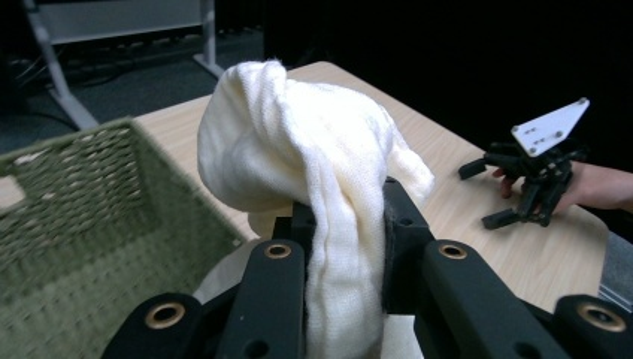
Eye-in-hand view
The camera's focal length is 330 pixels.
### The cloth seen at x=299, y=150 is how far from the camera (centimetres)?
Roughly 8.8 cm.

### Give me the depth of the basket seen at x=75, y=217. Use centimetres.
Roughly 30.4 cm.

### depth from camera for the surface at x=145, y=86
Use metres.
Roughly 1.647 m.

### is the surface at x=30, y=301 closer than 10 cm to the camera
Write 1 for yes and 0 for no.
0

